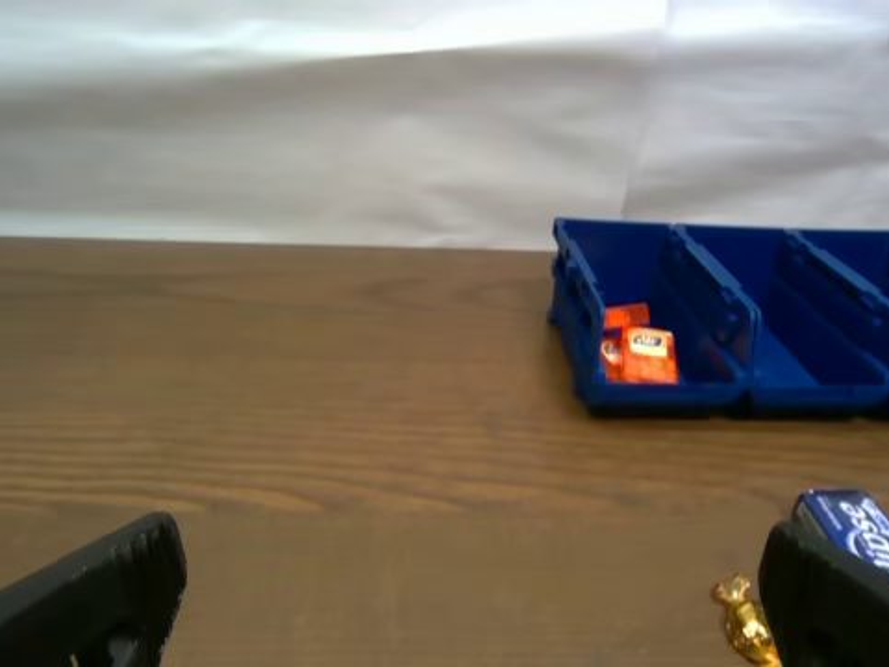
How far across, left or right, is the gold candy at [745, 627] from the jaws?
right: 0.121 m
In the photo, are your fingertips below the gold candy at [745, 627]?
no
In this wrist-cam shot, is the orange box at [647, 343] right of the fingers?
yes
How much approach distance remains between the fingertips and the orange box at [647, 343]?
0.305 m
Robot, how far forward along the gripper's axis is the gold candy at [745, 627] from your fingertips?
0.119 m
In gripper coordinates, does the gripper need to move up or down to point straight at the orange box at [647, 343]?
down
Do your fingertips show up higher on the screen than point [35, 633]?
yes
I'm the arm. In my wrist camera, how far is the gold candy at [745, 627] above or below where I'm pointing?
down: 0.163 m
